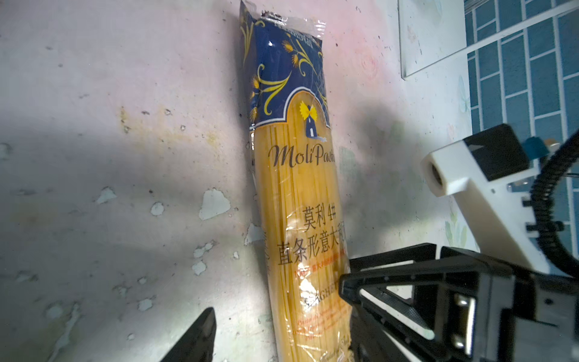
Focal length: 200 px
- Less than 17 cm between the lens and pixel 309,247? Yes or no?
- Yes
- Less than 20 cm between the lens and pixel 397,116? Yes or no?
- No
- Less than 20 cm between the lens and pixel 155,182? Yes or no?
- Yes
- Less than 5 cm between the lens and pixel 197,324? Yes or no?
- No
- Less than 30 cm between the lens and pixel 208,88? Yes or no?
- Yes
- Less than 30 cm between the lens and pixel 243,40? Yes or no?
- Yes
